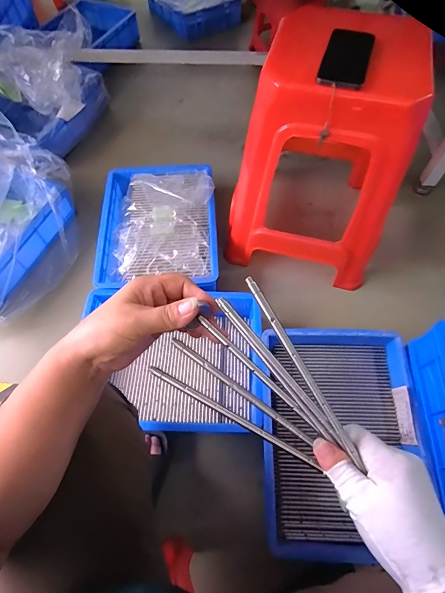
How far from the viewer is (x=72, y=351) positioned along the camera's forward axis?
0.926 ft

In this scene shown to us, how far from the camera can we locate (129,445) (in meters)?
0.395

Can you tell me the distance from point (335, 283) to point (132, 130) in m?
0.865

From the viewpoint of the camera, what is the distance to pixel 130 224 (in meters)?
0.844

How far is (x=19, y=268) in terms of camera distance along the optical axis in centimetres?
86.7

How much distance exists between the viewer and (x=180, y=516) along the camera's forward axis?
64.7cm

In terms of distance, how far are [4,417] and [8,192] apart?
860 millimetres

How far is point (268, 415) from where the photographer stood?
0.643 metres

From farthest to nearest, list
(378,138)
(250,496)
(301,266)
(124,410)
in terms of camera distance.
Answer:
(301,266)
(250,496)
(378,138)
(124,410)

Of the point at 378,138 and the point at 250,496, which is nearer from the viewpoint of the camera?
the point at 378,138

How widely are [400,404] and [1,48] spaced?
4.953 feet

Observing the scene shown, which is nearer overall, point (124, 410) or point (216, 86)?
point (124, 410)

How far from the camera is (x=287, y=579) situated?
0.554m

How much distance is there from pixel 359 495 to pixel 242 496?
476 mm

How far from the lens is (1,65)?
1051 millimetres

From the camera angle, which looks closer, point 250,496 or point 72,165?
point 250,496

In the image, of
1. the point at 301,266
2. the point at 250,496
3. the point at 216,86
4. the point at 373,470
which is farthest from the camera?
the point at 216,86

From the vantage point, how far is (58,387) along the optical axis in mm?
284

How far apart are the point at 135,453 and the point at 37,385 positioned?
0.170m

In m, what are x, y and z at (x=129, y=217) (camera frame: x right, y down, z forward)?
(-0.247, -0.209, 0.875)

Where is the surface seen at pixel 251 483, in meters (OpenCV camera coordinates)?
(0.058, 0.377, 0.663)

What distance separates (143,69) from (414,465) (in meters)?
1.498

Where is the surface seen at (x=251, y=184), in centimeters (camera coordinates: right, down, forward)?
(6.3, -24.3, 71.0)
